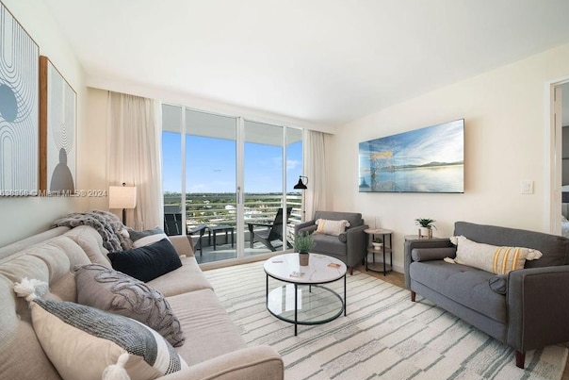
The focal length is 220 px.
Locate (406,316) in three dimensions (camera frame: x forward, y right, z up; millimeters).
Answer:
(2059, 1137, -1177)

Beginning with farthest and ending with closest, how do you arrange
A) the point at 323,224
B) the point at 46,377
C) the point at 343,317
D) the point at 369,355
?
the point at 323,224, the point at 343,317, the point at 369,355, the point at 46,377

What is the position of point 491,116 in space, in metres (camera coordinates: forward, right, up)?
(2.45, 2.27, 0.80)

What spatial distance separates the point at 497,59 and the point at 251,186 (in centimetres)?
334

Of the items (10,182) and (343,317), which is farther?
(343,317)

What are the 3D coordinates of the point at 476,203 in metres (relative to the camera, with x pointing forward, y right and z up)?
(2.56, 2.21, -0.15)

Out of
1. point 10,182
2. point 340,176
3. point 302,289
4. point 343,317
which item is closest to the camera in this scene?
point 10,182

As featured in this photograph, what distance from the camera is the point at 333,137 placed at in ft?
15.0

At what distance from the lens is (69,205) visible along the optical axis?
2101mm

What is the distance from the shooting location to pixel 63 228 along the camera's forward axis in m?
1.59

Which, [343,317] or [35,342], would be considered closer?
[35,342]

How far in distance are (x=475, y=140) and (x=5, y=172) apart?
390cm

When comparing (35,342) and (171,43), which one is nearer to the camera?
(35,342)

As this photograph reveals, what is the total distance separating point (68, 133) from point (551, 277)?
3822 millimetres

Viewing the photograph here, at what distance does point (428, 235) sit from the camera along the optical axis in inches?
109

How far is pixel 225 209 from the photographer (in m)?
3.63

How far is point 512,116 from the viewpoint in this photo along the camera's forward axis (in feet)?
7.56

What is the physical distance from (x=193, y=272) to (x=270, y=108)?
2621 mm

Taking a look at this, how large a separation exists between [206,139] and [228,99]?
2.31ft

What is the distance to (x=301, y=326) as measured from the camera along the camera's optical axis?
1905 millimetres

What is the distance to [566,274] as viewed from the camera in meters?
1.47

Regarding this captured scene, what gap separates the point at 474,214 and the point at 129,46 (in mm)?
3998

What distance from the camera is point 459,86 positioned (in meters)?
2.71
